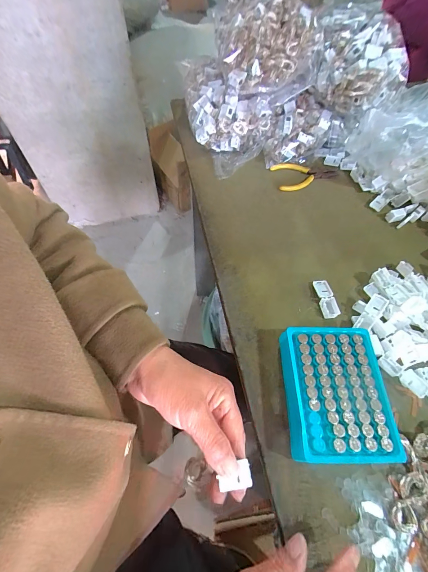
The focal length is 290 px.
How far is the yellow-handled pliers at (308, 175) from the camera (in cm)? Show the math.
Opposite edges: (269, 170), (338, 170)
Real size across the line of sight ~ 12.3 cm
Apparent size = 338 - 269 = 69 px
Depth = focal length * real size / apparent size = 290 * 12.3 / 69 = 51.7 cm
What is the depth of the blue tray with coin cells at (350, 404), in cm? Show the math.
Opposite edges: (340, 327), (340, 464)
Real size across the line of sight ~ 14.6 cm
Apparent size = 464 - 327 = 137 px
Depth = focal length * real size / apparent size = 290 * 14.6 / 137 = 30.9 cm
